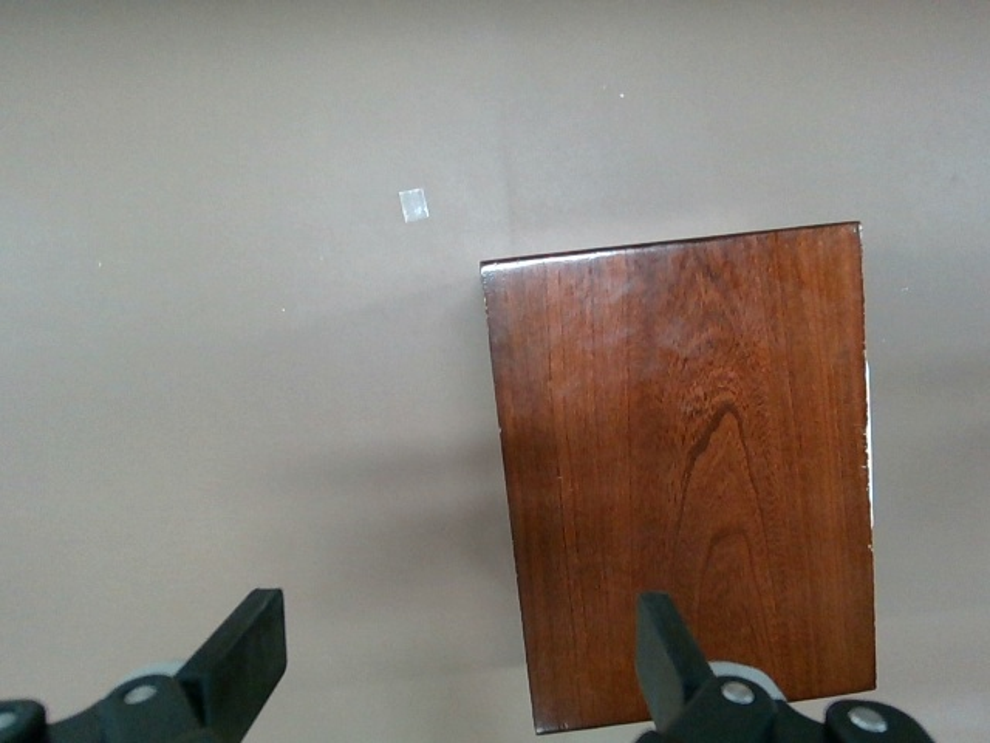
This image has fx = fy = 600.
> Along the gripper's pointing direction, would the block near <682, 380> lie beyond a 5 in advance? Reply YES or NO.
YES
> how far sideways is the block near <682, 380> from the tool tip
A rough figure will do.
right 5 in
